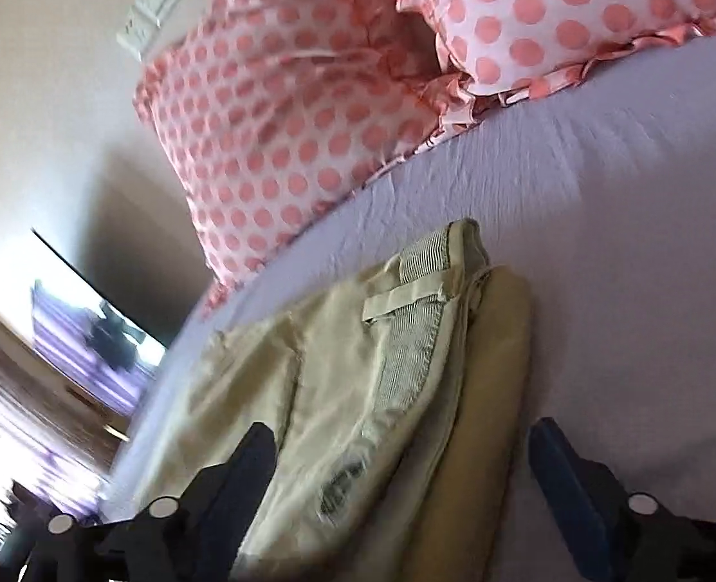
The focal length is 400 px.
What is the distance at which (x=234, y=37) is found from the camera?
0.44 meters

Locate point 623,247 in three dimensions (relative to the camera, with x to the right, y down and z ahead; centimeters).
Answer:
(10.5, -1.9, 13.2)

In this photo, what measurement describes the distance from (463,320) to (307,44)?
0.45 metres

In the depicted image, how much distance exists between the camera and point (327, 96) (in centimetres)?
44.5

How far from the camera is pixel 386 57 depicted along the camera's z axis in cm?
44.9

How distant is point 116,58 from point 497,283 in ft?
2.74

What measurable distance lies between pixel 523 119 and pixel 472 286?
21.5cm

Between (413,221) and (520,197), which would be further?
(413,221)

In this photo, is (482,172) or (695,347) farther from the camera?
(482,172)

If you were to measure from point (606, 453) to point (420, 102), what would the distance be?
0.41 meters

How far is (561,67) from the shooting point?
26.7 centimetres

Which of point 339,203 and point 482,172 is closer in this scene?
point 482,172

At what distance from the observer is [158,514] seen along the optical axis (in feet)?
0.23

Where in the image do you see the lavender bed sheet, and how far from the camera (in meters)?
[693,263], 0.103 meters

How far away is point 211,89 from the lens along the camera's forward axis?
49.7cm

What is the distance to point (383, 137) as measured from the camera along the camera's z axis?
40.8 cm

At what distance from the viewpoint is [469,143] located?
1.045 ft

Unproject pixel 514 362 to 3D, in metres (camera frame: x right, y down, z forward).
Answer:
(0.053, 0.024, 0.126)
